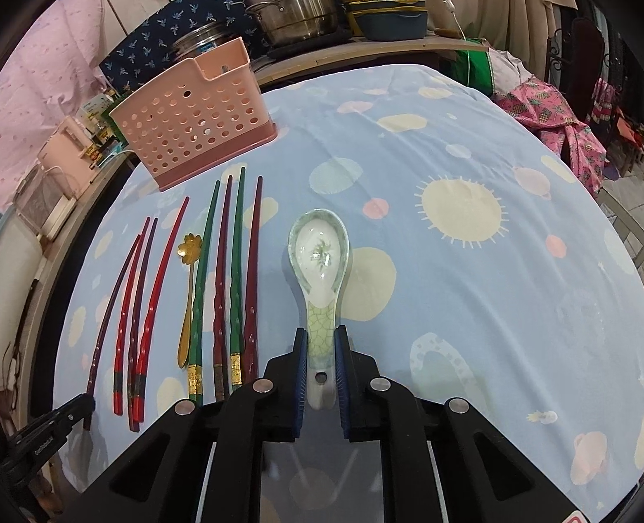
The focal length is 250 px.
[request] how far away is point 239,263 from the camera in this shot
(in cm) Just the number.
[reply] 18.0
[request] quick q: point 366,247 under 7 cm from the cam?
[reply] no
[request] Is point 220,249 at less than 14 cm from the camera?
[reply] no
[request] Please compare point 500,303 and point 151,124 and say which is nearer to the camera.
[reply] point 500,303
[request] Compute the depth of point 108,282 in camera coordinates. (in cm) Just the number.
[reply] 23.2
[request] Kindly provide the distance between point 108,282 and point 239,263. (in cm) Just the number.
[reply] 20.8
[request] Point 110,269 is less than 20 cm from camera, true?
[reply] no
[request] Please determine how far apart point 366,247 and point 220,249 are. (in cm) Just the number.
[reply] 11.3
